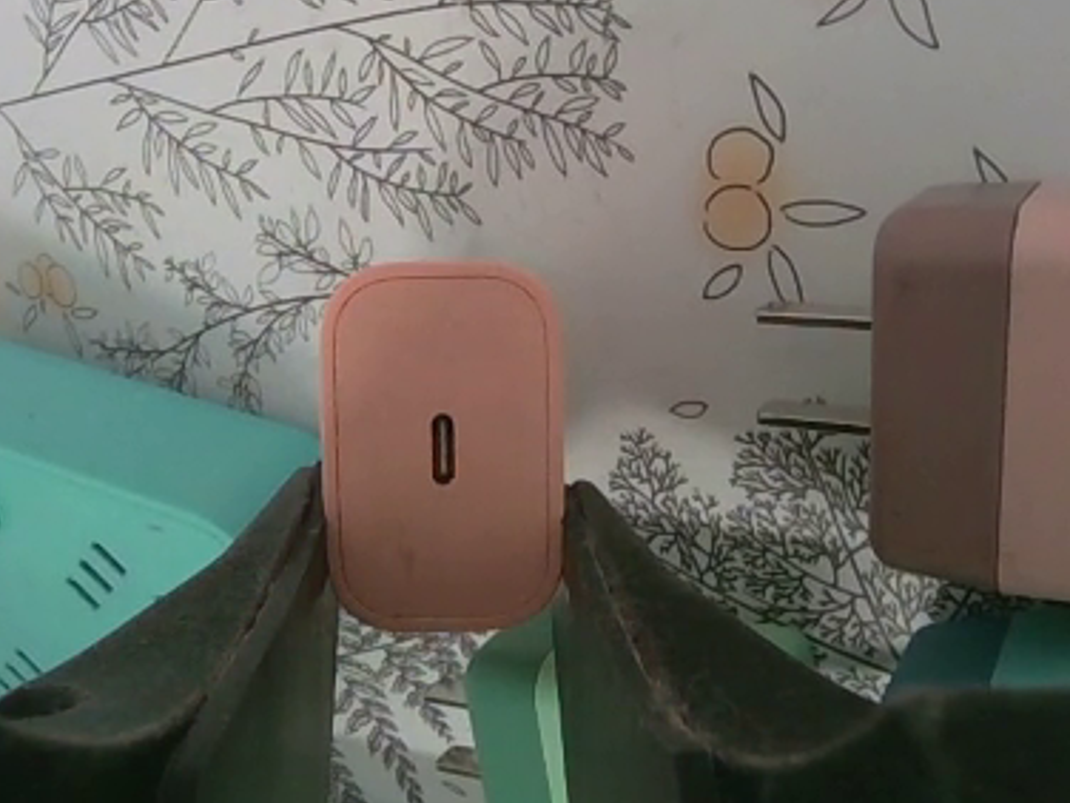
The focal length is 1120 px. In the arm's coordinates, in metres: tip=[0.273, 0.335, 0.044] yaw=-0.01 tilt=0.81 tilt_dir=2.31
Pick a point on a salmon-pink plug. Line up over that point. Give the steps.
Salmon-pink plug: pixel (442, 445)
Where the gripper would land: (575, 434)
Offset right in the image: about 0.011 m, after correcting for the viewing angle (in raw pixels, the point is left of the landing spot)
Offset up in the image: about 0.015 m
Image right, in the arm's axes = (cos(yaw), sin(yaw)) = (cos(-0.01), sin(-0.01)) = (1.000, -0.010)
Image up, in the arm's axes = (-sin(yaw), cos(yaw)) = (0.010, 1.000)
Move = offset right * image right + offset up * image up = 0.011 * (1.000, -0.010) + 0.015 * (0.010, 1.000) = (0.011, 0.015) m
Goal = tip + move = (0.273, 0.335) + (0.011, 0.015) = (0.284, 0.350) m
Length of the move = sqrt(0.011^2 + 0.015^2) = 0.019 m
Already lined up (within 0.02 m)? 0.019 < 0.02, so yes
